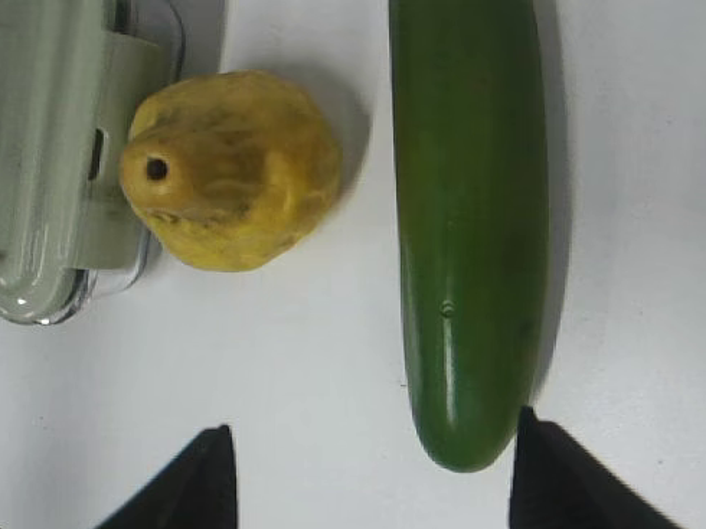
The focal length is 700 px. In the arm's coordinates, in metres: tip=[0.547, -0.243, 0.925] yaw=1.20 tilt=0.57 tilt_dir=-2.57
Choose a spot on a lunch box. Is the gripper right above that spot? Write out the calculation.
Lunch box: pixel (18, 146)
Where the gripper would land: (532, 369)
Gap right in the picture ≈ -0.178 m
Gap up in the picture ≈ 0.074 m
Picture right, in the arm's axes = (cos(yaw), sin(yaw)) = (cos(1.20), sin(1.20)) = (0.362, 0.932)
Picture up, in the arm's axes = (-sin(yaw), cos(yaw)) = (-0.932, 0.362)
Move = gap right * picture right + gap up * picture up = -0.178 * (0.362, 0.932) + 0.074 * (-0.932, 0.362) = (-0.133, -0.139) m
Target = tip + move = (0.547, -0.243) + (-0.133, -0.139) = (0.414, -0.382) m
Length of the move = sqrt((-0.133)^2 + (-0.139)^2) = 0.192 m
Lined up (within 0.02 m)? 0.192 >= 0.02, so no
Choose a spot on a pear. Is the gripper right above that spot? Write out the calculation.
Pear: pixel (232, 172)
Where the gripper would land: (532, 369)
Gap right in the picture ≈ -0.080 m
Gap up in the picture ≈ 0.060 m
Picture right, in the arm's axes = (cos(yaw), sin(yaw)) = (cos(1.20), sin(1.20)) = (0.362, 0.932)
Picture up, in the arm's axes = (-sin(yaw), cos(yaw)) = (-0.932, 0.362)
Move = gap right * picture right + gap up * picture up = -0.080 * (0.362, 0.932) + 0.060 * (-0.932, 0.362) = (-0.085, -0.053) m
Target = tip + move = (0.547, -0.243) + (-0.085, -0.053) = (0.462, -0.296) m
Length of the move = sqrt((-0.085)^2 + (-0.053)^2) = 0.100 m
Lined up (within 0.02 m)? 0.100 >= 0.02, so no
